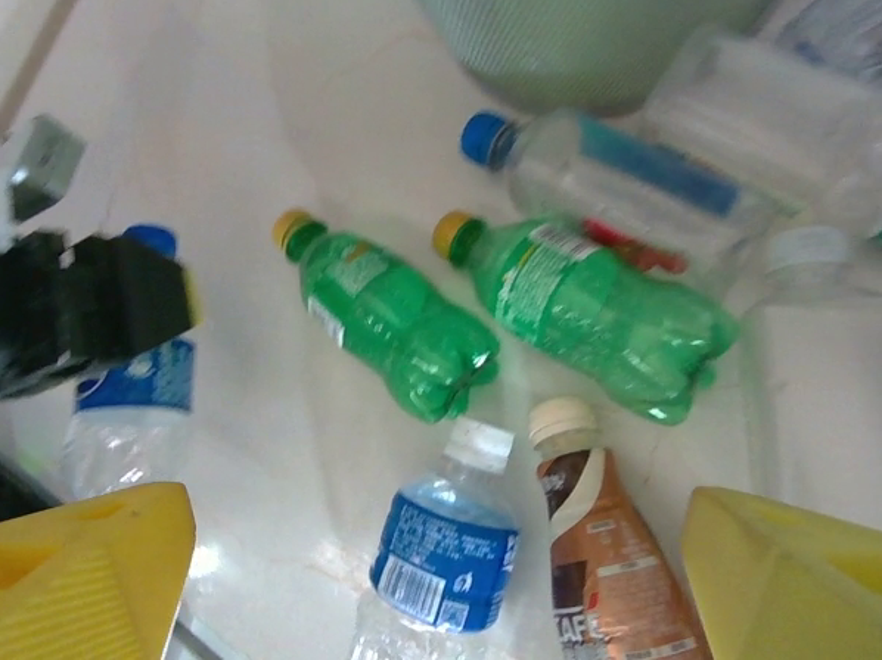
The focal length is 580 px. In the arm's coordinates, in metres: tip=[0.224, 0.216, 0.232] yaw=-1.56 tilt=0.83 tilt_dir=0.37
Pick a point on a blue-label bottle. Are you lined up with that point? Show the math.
Blue-label bottle: at (443, 556)
Where the gripper would land if lowered vertically: (583, 494)
Error right in the picture ≈ -0.059 m
Error up in the picture ≈ -0.025 m
Picture right, in the arm's axes = (cos(yaw), sin(yaw)) = (cos(-1.56), sin(-1.56)) = (0.011, -1.000)
Picture up, in the arm's axes = (-sin(yaw), cos(yaw)) = (1.000, 0.011)
Move = error right * picture right + error up * picture up = -0.059 * (0.011, -1.000) + (-0.025) * (1.000, 0.011) = (-0.026, 0.059) m
Goal = tip + move = (0.224, 0.216) + (-0.026, 0.059) = (0.198, 0.275) m
Length of the move = sqrt((-0.026)^2 + 0.059^2) = 0.064 m
Lined up (within 0.02 m)? 0.064 >= 0.02, so no
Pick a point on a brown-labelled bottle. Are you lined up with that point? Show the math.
Brown-labelled bottle: at (603, 564)
Where the gripper would land if lowered vertically: (583, 494)
Error right in the picture ≈ 0.008 m
Error up in the picture ≈ -0.027 m
Picture right, in the arm's axes = (cos(yaw), sin(yaw)) = (cos(-1.56), sin(-1.56)) = (0.011, -1.000)
Picture up, in the arm's axes = (-sin(yaw), cos(yaw)) = (1.000, 0.011)
Move = error right * picture right + error up * picture up = 0.008 * (0.011, -1.000) + (-0.027) * (1.000, 0.011) = (-0.027, -0.008) m
Goal = tip + move = (0.224, 0.216) + (-0.027, -0.008) = (0.197, 0.208) m
Length of the move = sqrt((-0.027)^2 + (-0.008)^2) = 0.028 m
Lined up (within 0.02 m)? 0.028 >= 0.02, so no
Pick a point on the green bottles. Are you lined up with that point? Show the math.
Green bottles: at (396, 330)
Where the gripper would land if lowered vertically: (583, 494)
Error right in the picture ≈ -0.084 m
Error up in the picture ≈ 0.078 m
Picture right, in the arm's axes = (cos(yaw), sin(yaw)) = (cos(-1.56), sin(-1.56)) = (0.011, -1.000)
Picture up, in the arm's axes = (-sin(yaw), cos(yaw)) = (1.000, 0.011)
Move = error right * picture right + error up * picture up = -0.084 * (0.011, -1.000) + 0.078 * (1.000, 0.011) = (0.077, 0.085) m
Goal = tip + move = (0.224, 0.216) + (0.077, 0.085) = (0.301, 0.301) m
Length of the move = sqrt(0.077^2 + 0.085^2) = 0.115 m
Lined up (within 0.02 m)? 0.115 >= 0.02, so no
